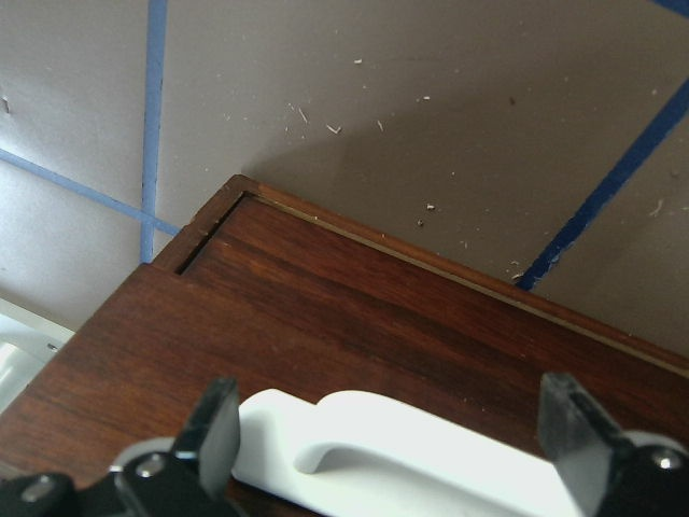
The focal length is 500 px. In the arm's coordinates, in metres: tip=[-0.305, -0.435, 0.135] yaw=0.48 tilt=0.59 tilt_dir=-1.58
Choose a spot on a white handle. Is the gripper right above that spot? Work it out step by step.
White handle: pixel (419, 435)
Spot straight below the gripper: (389, 379)
Gap right in the picture ≈ 0.013 m
Gap up in the picture ≈ 0.000 m
Picture right, in the arm's axes = (cos(yaw), sin(yaw)) = (cos(0.48), sin(0.48)) = (0.887, 0.462)
Picture up, in the arm's axes = (-sin(yaw), cos(yaw)) = (-0.462, 0.887)
Move = gap right * picture right + gap up * picture up = 0.013 * (0.887, 0.462) + 0.000 * (-0.462, 0.887) = (0.012, 0.006) m
Target = tip + move = (-0.305, -0.435) + (0.012, 0.006) = (-0.293, -0.429) m
Distance to move = sqrt(0.012^2 + 0.006^2) = 0.013 m
Lined up (within 0.02 m)? 0.013 < 0.02, so yes
